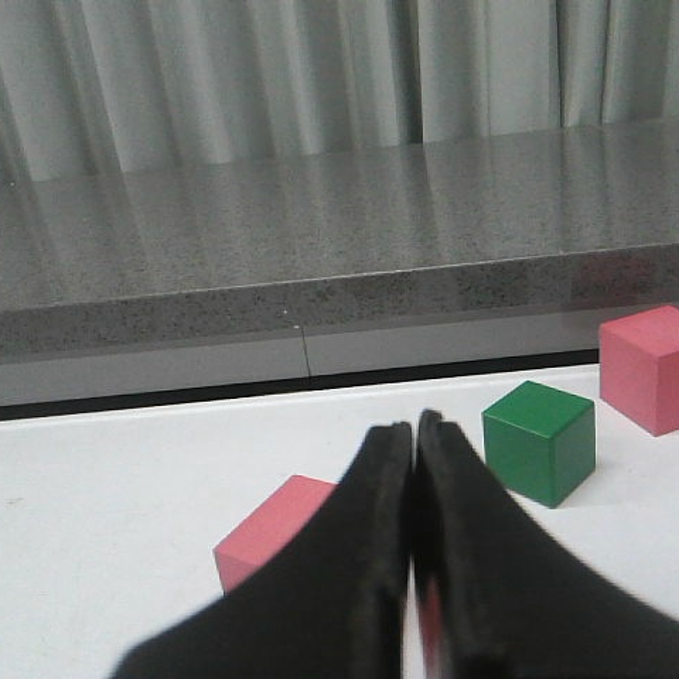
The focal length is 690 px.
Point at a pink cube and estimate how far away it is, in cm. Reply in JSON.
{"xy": [664, 357], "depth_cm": 44.1}
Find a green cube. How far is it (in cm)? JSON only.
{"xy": [539, 427], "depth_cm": 39.7}
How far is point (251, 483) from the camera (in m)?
0.463
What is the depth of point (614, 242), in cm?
53.4
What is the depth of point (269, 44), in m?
1.106
